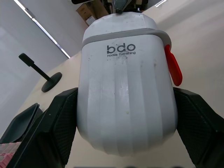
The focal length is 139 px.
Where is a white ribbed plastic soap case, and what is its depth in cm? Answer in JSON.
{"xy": [126, 91], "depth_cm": 7.4}
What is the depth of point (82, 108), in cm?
7.9
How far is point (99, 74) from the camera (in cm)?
8.5
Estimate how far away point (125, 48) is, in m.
0.090
